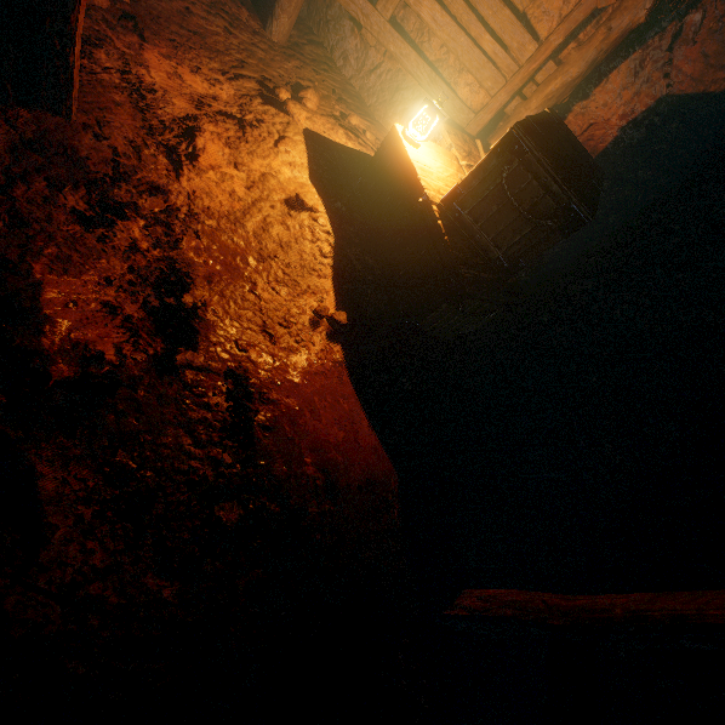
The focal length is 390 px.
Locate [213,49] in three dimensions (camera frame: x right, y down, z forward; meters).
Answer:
(-1.75, -3.69, 4.54)

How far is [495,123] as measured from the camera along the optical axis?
5.98 metres

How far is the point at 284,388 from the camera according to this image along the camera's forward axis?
9.69 ft

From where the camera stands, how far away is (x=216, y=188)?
3439mm

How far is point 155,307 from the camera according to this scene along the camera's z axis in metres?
2.62

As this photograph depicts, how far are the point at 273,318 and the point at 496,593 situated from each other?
2.57 meters

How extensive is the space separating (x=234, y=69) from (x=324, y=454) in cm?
469

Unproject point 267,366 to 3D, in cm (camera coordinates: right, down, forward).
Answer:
(-73, 3, 299)

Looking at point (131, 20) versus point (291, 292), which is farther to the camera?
point (131, 20)

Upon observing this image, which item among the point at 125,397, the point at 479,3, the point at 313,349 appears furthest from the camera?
the point at 479,3

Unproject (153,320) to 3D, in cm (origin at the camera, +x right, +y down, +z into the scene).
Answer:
(-139, -28, 256)

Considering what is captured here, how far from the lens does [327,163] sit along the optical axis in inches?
177

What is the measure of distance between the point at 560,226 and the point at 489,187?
2.24ft

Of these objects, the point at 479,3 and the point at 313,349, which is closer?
the point at 313,349

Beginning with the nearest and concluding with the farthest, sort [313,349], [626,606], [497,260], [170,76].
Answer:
[626,606]
[313,349]
[497,260]
[170,76]

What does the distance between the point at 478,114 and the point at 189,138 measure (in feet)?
13.1

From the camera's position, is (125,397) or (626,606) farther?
(125,397)

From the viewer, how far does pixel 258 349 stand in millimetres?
3010

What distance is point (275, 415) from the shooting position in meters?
2.77

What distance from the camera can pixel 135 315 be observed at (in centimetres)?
251

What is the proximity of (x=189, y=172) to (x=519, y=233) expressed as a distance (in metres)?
2.95

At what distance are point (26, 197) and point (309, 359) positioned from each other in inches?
85.5

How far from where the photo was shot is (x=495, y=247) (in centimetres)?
358
